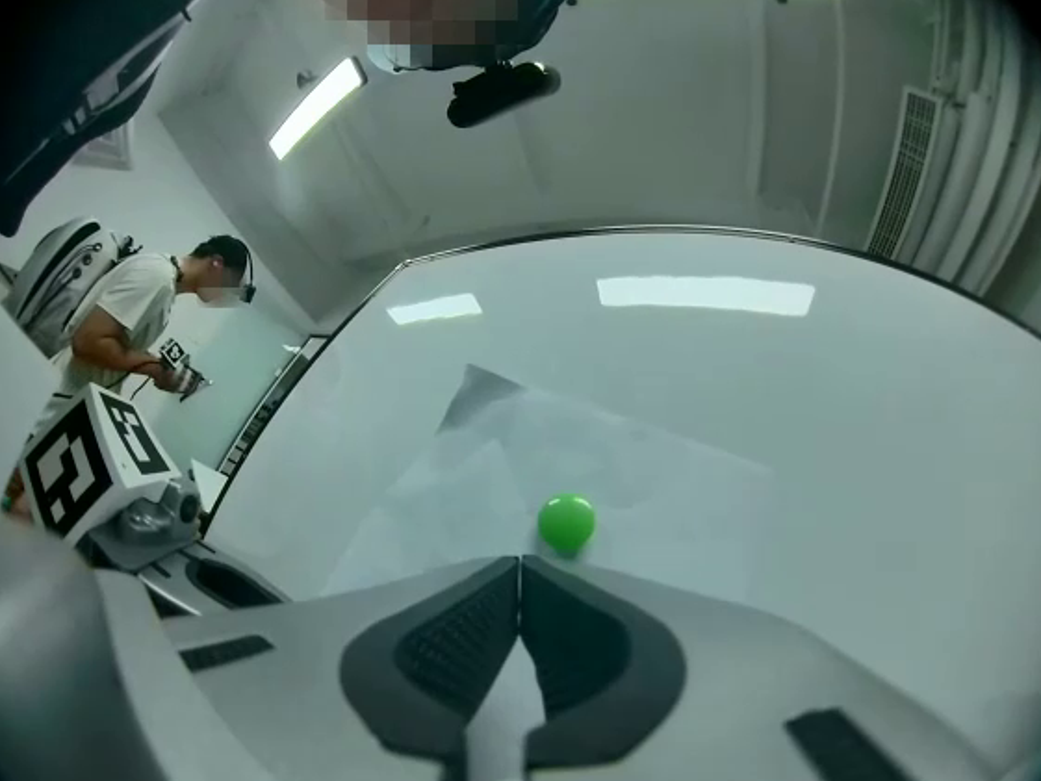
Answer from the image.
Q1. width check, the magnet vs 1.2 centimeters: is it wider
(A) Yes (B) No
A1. (A) Yes

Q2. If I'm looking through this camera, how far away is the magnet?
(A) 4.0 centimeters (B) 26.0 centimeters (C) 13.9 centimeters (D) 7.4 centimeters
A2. (C) 13.9 centimeters

